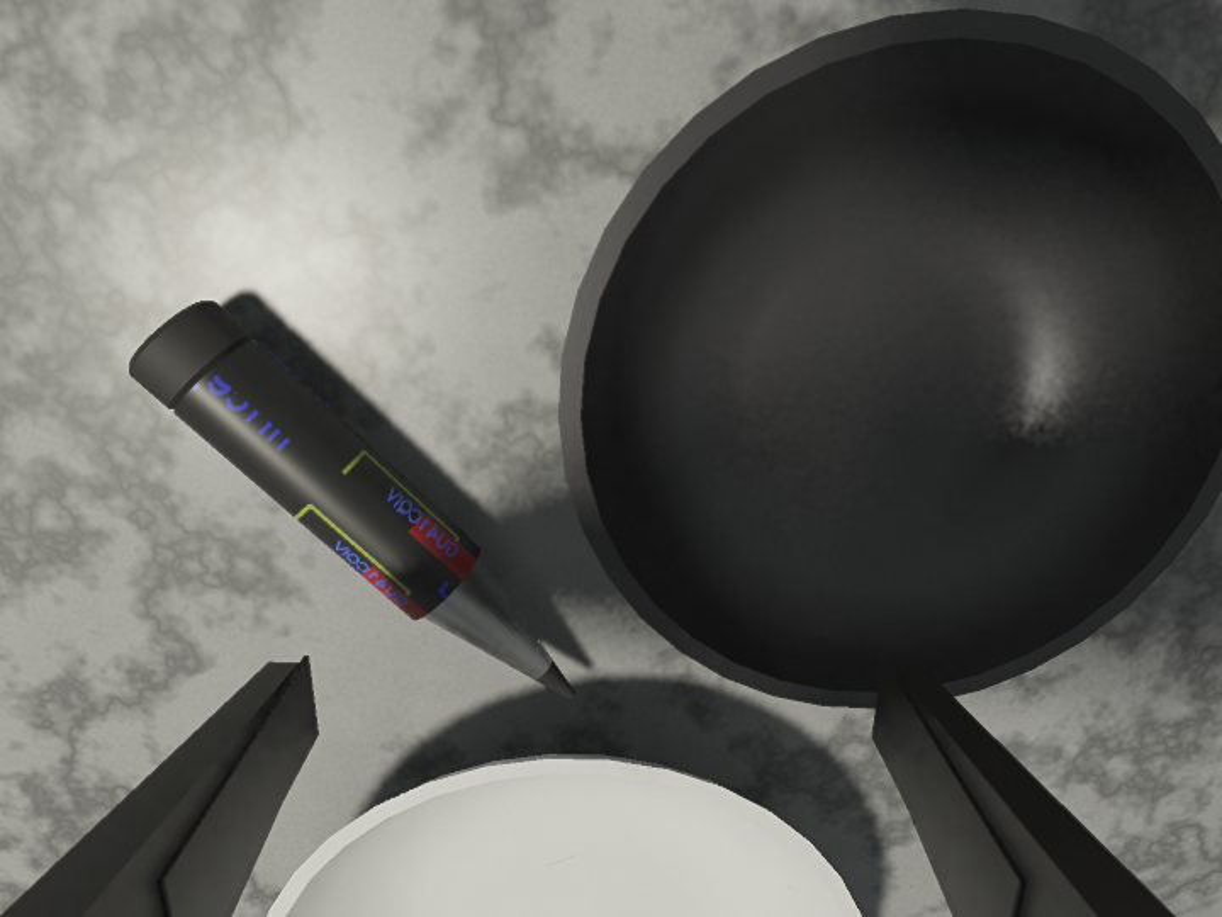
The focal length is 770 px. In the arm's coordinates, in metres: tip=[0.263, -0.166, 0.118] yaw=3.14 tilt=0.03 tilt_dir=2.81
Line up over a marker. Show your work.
Marker: pixel (333, 483)
Where the gripper would land: (593, 568)
Error right in the image ≈ -0.040 m
Error up in the image ≈ 0.023 m
Image right, in the arm's axes = (cos(yaw), sin(yaw)) = (cos(3.14), sin(3.14)) = (-1.000, 0.002)
Image up, in the arm's axes = (-sin(yaw), cos(yaw)) = (-0.002, -1.000)
Move = error right · image right + error up · image up = -0.040 · (-1.000, 0.002) + 0.023 · (-0.002, -1.000) = (0.040, -0.023) m
New position = tip + move = (0.263, -0.166) + (0.040, -0.023) = (0.303, -0.189) m
Length of the move = √(0.040² + (-0.023)²) = 0.046 m
Lined up before moving (within 0.02 m)? 0.046 ≥ 0.02, so no
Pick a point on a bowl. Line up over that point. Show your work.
Bowl: pixel (903, 357)
Where the gripper would land: (593, 568)
Error right in the image ≈ 0.052 m
Error up in the image ≈ 0.040 m
Image right, in the arm's axes = (cos(yaw), sin(yaw)) = (cos(3.14), sin(3.14)) = (-1.000, 0.002)
Image up, in the arm's axes = (-sin(yaw), cos(yaw)) = (-0.002, -1.000)
Move = error right · image right + error up · image up = 0.052 · (-1.000, 0.002) + 0.040 · (-0.002, -1.000) = (-0.052, -0.040) m
New position = tip + move = (0.263, -0.166) + (-0.052, -0.040) = (0.211, -0.206) m
Length of the move = √((-0.052)² + (-0.040)²) = 0.066 m
Lined up before moving (within 0.02 m)? 0.066 ≥ 0.02, so no
